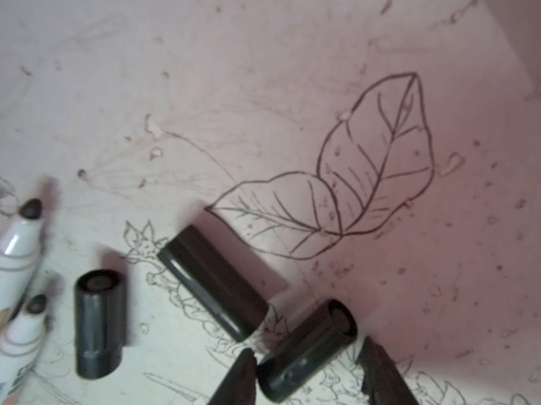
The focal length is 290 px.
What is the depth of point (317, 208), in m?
0.08
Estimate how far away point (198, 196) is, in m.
0.09
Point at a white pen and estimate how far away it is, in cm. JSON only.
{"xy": [14, 250], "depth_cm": 8.9}
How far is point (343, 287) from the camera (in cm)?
8.9
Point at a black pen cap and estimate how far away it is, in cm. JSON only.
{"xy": [100, 286], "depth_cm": 9.3}
